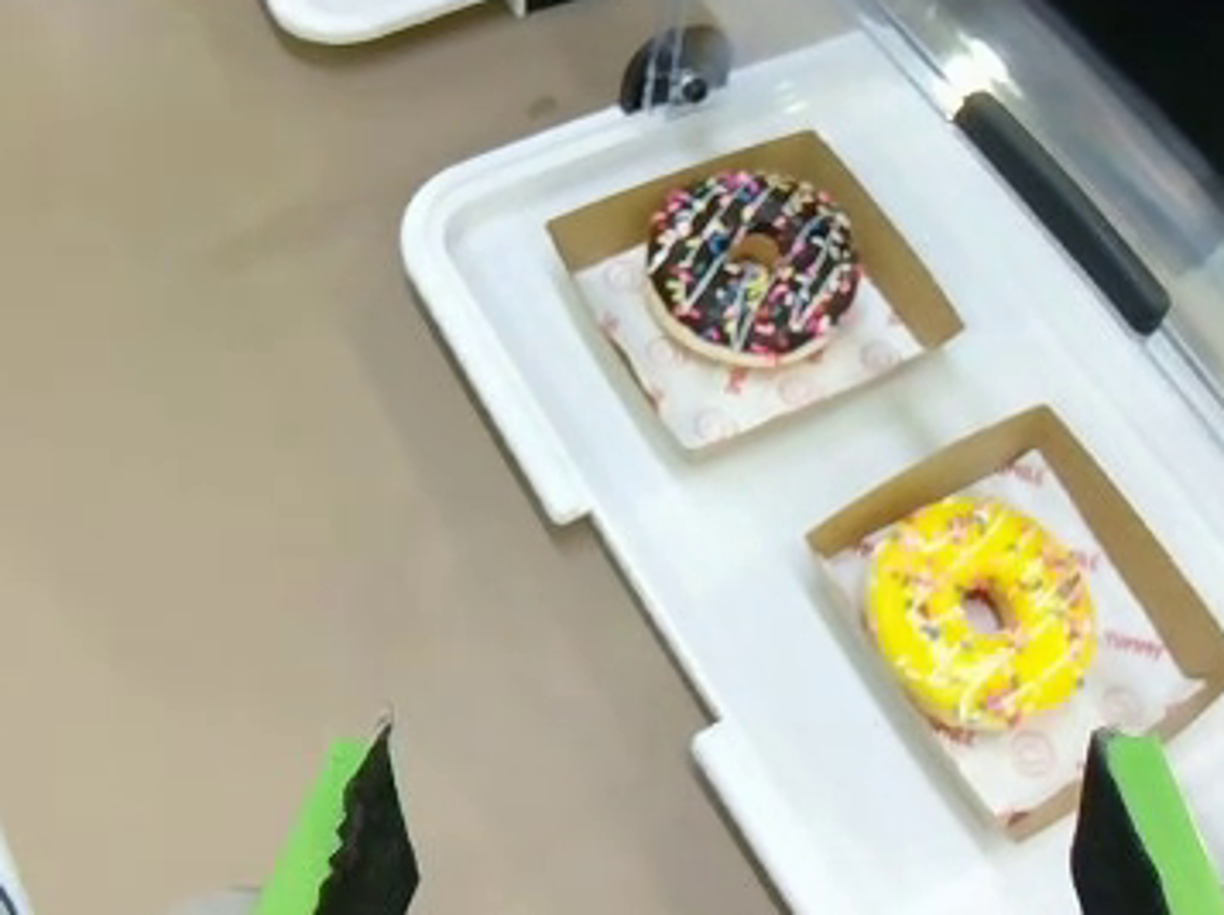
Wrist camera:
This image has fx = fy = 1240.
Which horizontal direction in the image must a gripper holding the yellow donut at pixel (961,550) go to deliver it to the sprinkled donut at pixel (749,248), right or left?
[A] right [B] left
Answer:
B
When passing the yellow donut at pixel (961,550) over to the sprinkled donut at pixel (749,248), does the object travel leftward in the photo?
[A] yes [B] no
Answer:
A
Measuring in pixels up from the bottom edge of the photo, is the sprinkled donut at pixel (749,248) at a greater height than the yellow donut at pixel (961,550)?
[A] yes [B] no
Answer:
A
